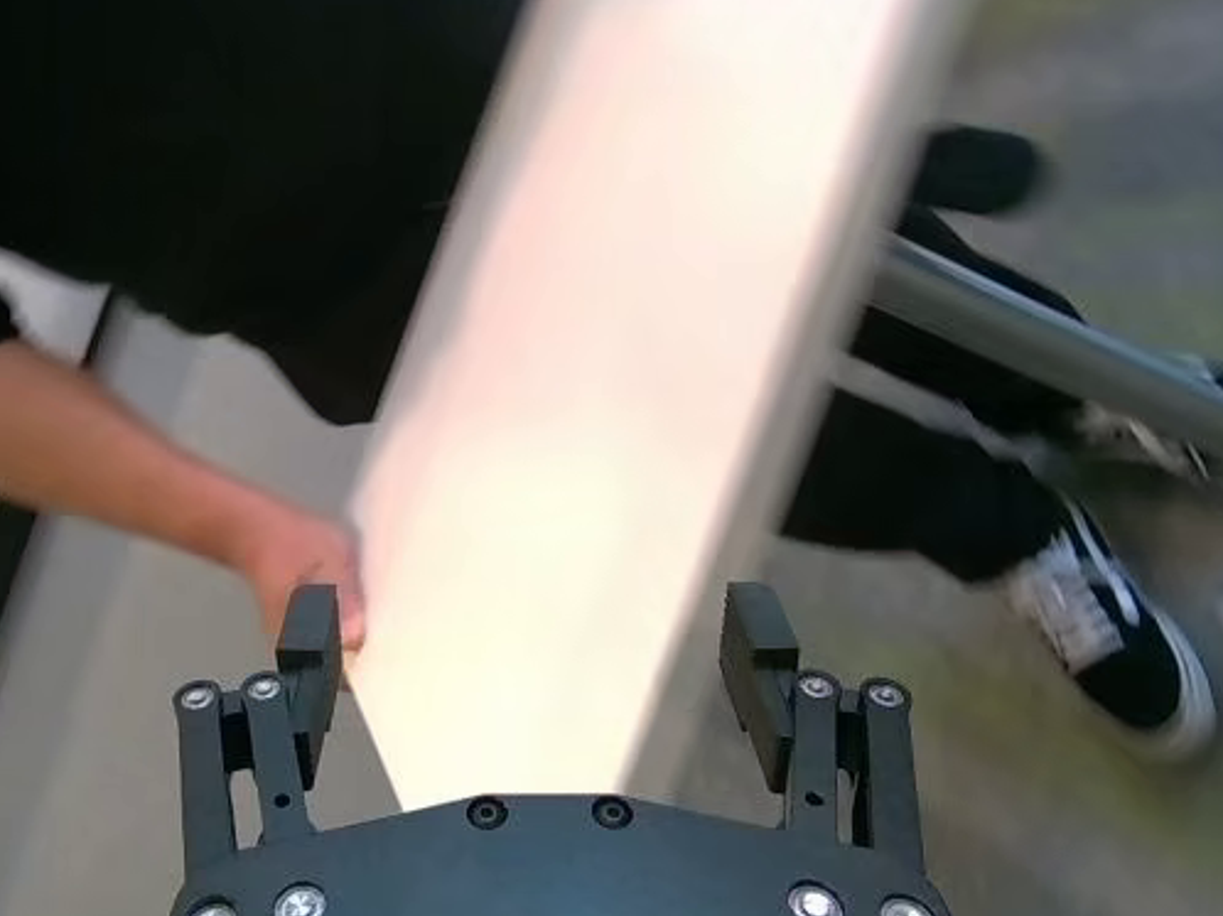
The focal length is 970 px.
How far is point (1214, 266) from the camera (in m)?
0.961
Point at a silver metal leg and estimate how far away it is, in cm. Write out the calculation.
Pixel: (936, 295)
Edge pixels: (1066, 391), (1093, 330)
Span in the image = √((1093 − 1066)² + (391 − 330)²) = 67 px
Physical span ≈ 2.6 cm
Depth = focal length × physical span / span in the image = 970 × 2.6 / 67 = 37.6 cm
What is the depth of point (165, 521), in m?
0.567
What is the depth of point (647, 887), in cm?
10.1
